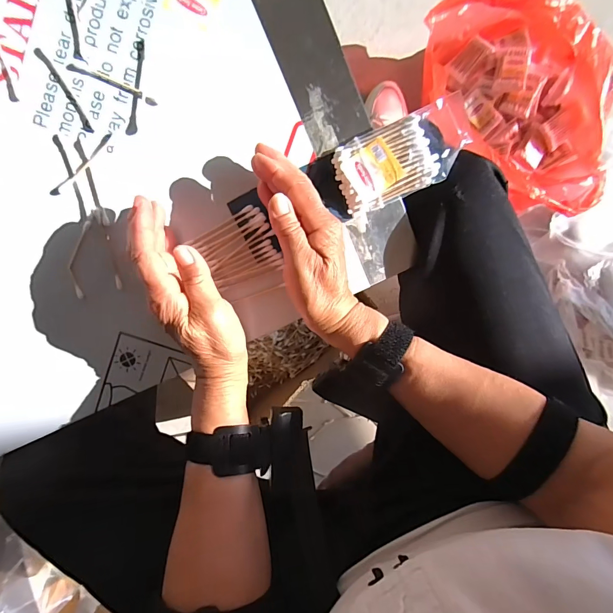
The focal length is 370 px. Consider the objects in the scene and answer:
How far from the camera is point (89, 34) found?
0.301 m

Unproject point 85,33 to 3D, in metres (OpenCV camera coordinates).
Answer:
(-0.182, -0.224, 0.300)

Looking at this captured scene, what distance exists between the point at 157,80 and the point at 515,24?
702 millimetres

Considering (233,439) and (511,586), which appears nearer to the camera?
(511,586)

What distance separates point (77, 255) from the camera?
32.6 centimetres

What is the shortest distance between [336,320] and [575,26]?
2.258 feet

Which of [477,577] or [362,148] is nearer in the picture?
[477,577]

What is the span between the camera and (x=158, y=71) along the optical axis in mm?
308

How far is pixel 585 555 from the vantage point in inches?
6.56

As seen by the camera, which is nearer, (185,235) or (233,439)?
(233,439)

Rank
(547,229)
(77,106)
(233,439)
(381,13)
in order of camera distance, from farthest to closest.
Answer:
(381,13) > (547,229) > (77,106) > (233,439)

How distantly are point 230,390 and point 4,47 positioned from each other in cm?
33.2

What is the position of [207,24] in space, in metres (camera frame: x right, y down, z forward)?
(-0.082, -0.235, 0.305)

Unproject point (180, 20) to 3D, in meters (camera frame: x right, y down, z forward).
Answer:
(-0.105, -0.237, 0.304)

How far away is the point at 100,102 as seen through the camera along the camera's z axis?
12.19 inches

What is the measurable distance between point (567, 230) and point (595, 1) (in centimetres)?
49.9

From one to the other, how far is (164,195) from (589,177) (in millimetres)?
658

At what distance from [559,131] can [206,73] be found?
0.688 m

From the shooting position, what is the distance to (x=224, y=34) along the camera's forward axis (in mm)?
308

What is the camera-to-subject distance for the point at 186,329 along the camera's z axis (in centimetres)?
26.5

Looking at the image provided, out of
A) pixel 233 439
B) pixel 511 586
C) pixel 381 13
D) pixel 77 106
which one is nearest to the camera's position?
pixel 511 586

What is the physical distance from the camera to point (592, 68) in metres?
0.608

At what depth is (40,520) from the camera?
0.331 m
